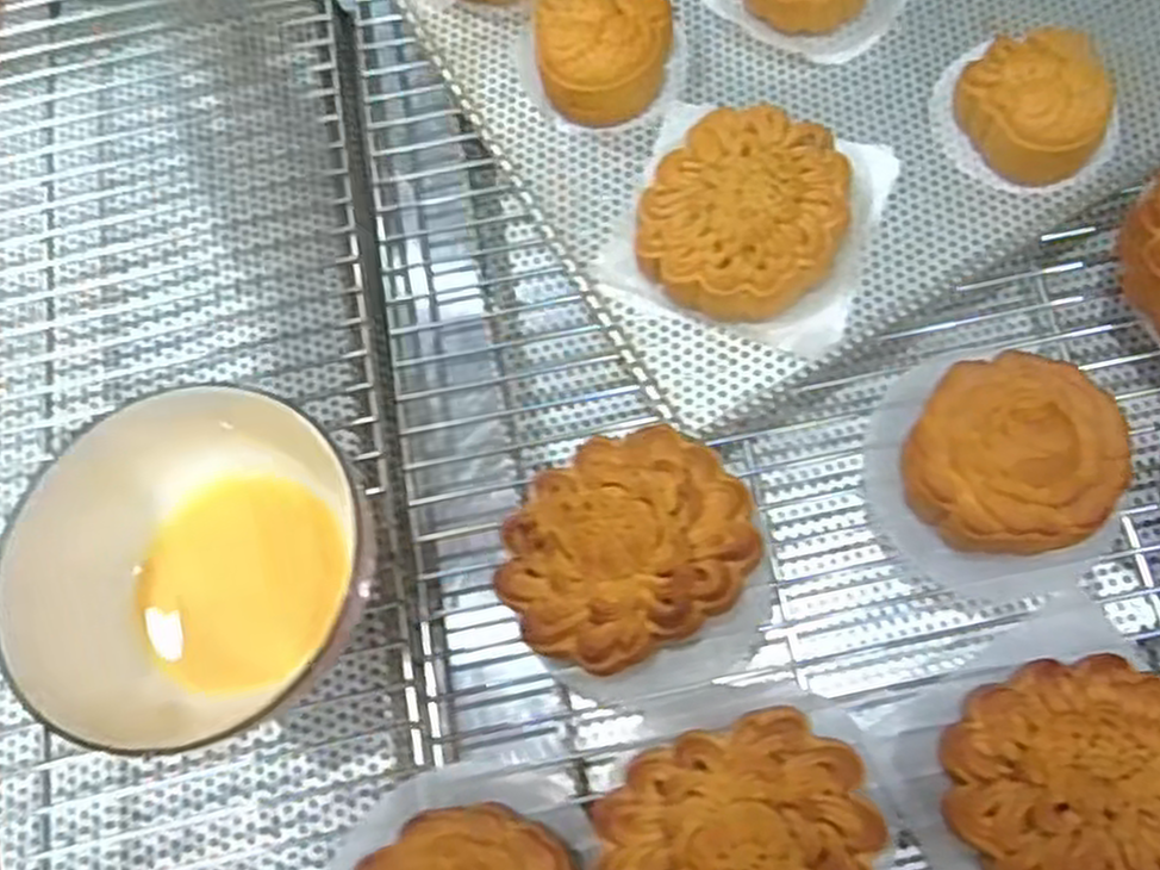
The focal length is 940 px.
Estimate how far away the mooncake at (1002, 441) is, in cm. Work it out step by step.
Endpoints: (899, 453), (1131, 453)
Actual size ≈ 8.2 cm
Size in the image = 1131 - 899 = 232 px
Depth = focal length · actual size / size in the image = 940 · 8.2 / 232 = 33.2 cm
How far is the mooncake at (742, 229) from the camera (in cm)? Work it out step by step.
Endpoints: (634, 215), (852, 215)
Actual size ≈ 8.7 cm
Size in the image = 852 - 634 = 218 px
Depth = focal length · actual size / size in the image = 940 · 8.7 / 218 = 37.5 cm
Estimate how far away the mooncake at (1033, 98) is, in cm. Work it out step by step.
Endpoints: (951, 107), (1116, 107)
Actual size ≈ 6.8 cm
Size in the image = 1116 - 951 = 165 px
Depth = focal length · actual size / size in the image = 940 · 6.8 / 165 = 38.7 cm
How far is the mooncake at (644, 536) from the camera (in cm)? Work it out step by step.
Endpoints: (521, 633), (745, 485)
Actual size ≈ 9.4 cm
Size in the image = √((745 - 521)² + (633 - 485)²) = 268 px
Depth = focal length · actual size / size in the image = 940 · 9.4 / 268 = 33.0 cm
